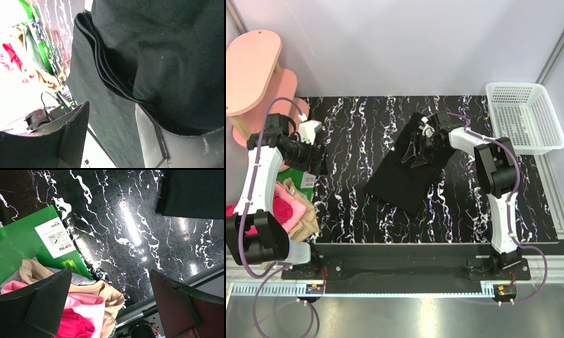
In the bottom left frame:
Prompt: Range to the green packet at (25, 243)?
A: 3 inches
B: 6 inches
C: 20 inches
D: 11 inches
Response: D

Prompt: Let me know the depth of point (157, 182).
A: 43 inches
B: 11 inches
C: 17 inches
D: 27 inches
Response: B

Prompt: Between point (17, 293) and point (165, 217), which is further from where the shot was taken?
A: point (165, 217)
B: point (17, 293)
Response: A

